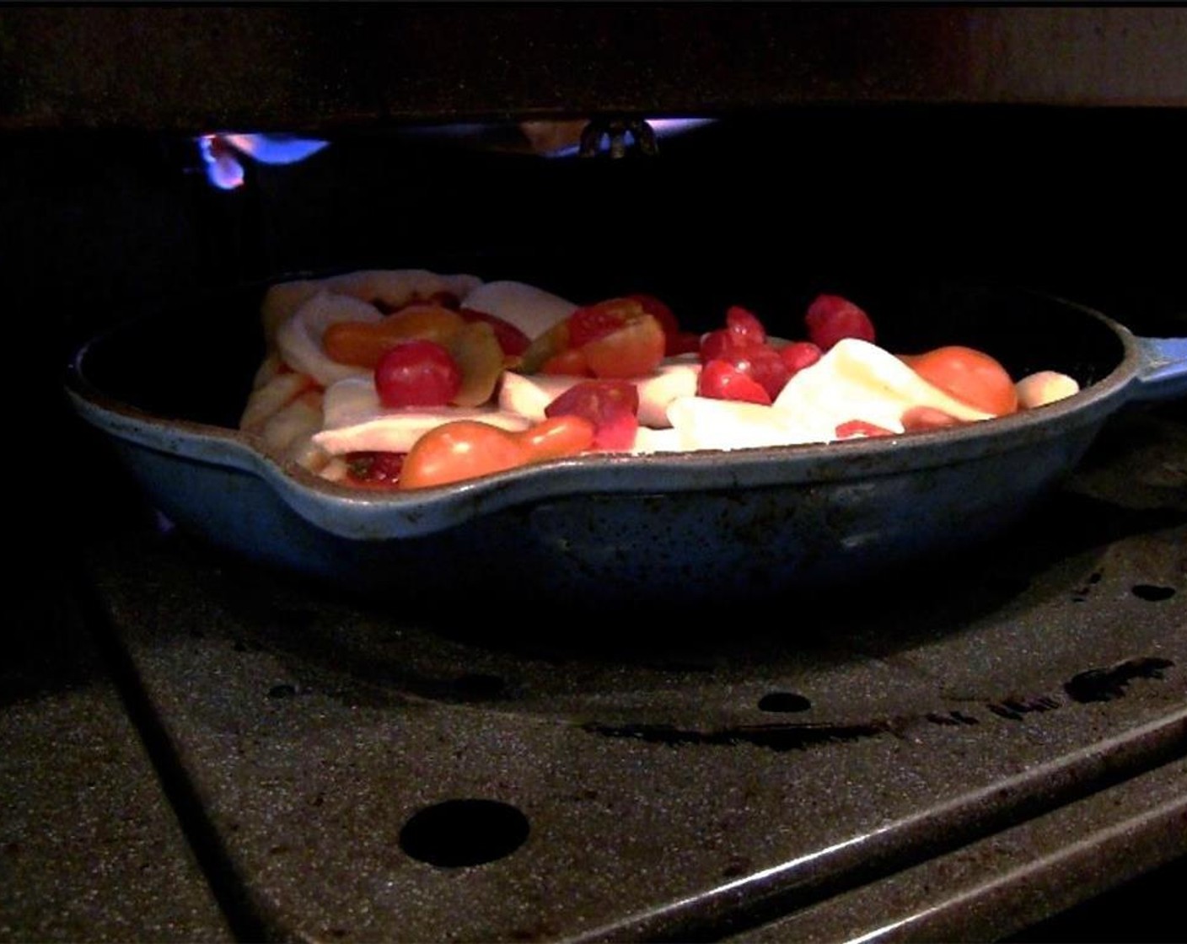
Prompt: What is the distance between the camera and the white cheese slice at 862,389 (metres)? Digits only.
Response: 0.459

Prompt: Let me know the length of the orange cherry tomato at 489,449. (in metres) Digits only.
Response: 0.042

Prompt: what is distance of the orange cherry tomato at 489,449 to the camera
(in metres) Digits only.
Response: 0.407

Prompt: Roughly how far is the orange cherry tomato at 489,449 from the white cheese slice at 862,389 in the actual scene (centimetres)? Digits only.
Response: 10.4

